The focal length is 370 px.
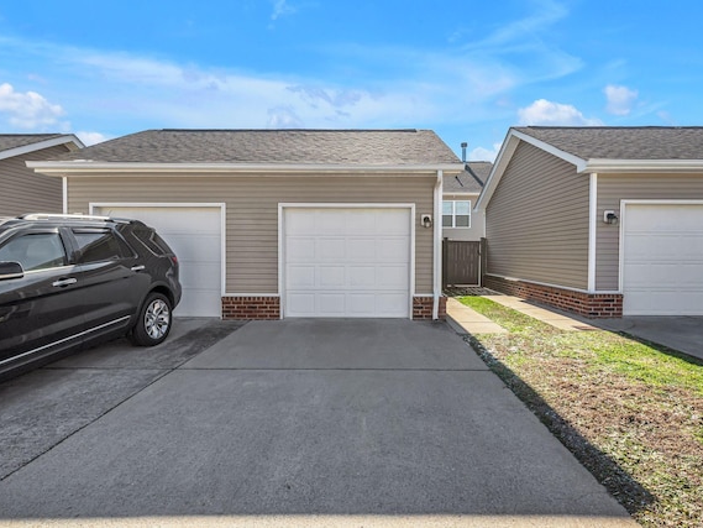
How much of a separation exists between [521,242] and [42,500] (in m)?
11.1

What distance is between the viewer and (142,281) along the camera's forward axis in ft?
17.3

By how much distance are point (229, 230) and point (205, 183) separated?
1022 mm

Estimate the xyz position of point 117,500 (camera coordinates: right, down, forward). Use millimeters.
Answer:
(-1344, 1362, 2201)

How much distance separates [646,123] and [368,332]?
34.3 feet

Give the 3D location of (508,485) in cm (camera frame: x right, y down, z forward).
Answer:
(97, 137, 227)

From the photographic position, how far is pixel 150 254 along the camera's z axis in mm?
5603

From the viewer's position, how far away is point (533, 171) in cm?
997

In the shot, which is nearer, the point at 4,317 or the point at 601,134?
the point at 4,317

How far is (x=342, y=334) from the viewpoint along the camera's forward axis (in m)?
6.23

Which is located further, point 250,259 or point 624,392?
point 250,259

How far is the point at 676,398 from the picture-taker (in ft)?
11.3

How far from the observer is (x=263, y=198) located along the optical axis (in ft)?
24.4

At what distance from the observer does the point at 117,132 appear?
9600 millimetres

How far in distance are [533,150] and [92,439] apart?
35.4 feet

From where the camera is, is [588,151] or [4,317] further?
[588,151]

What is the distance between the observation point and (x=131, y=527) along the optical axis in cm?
199

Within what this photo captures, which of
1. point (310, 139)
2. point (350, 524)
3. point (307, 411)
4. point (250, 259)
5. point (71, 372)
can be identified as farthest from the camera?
point (310, 139)

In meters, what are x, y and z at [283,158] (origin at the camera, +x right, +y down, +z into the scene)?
(-1.33, -2.08, 7.42)

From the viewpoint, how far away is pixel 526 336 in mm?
5979

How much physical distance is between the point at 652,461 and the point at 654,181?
23.0 ft

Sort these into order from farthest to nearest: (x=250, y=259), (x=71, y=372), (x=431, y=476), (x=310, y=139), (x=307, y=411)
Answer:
(x=310, y=139), (x=250, y=259), (x=71, y=372), (x=307, y=411), (x=431, y=476)

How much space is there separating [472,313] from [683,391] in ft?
14.9
